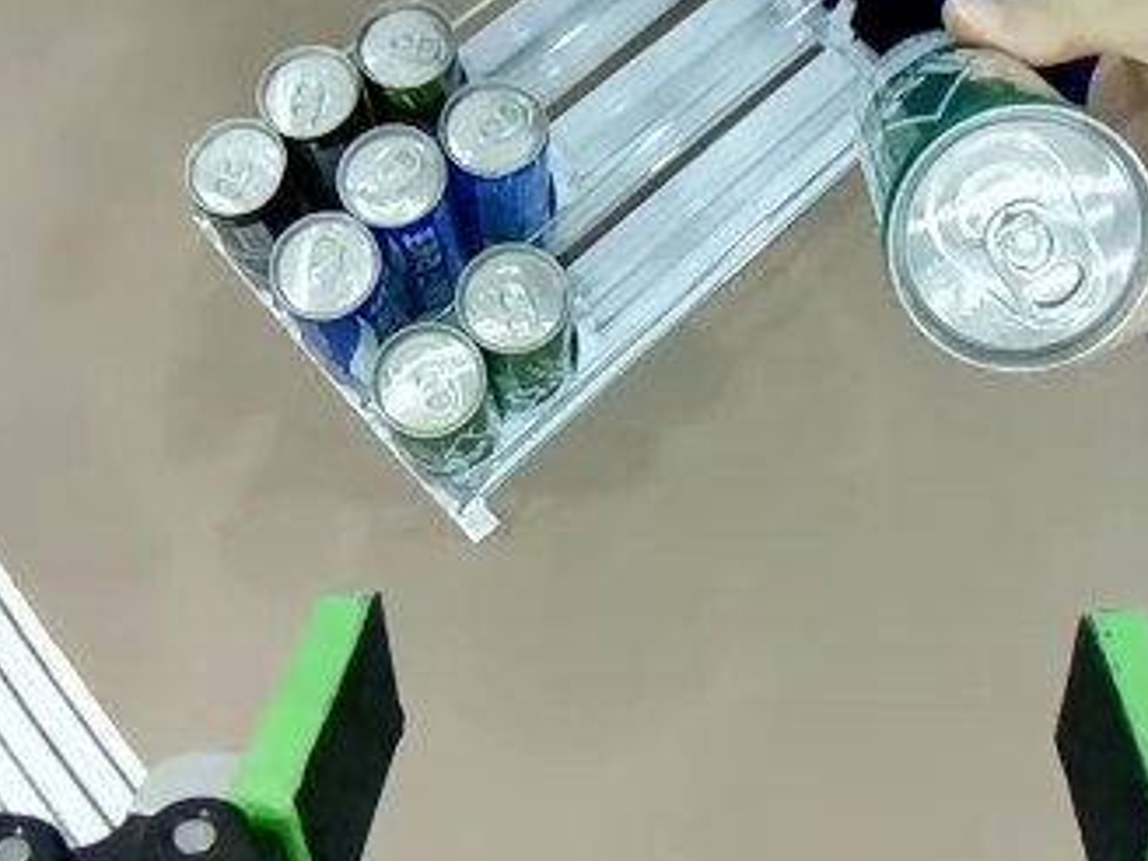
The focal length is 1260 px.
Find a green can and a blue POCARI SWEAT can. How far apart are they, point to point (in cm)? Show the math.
Green can: at (512, 306), depth ≈ 55.8 cm
Blue POCARI SWEAT can: at (327, 278), depth ≈ 55.3 cm
Difference across the image ≈ 8.6 cm
Depth difference = 55.8 − 55.3 = 0.5 cm
Total distance = √(difference across the image² + depth difference²) = √(8.6² + 0.5²) = 8.6 cm
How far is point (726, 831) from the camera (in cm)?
62.2
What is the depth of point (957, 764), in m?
0.64
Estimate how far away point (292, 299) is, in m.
0.55
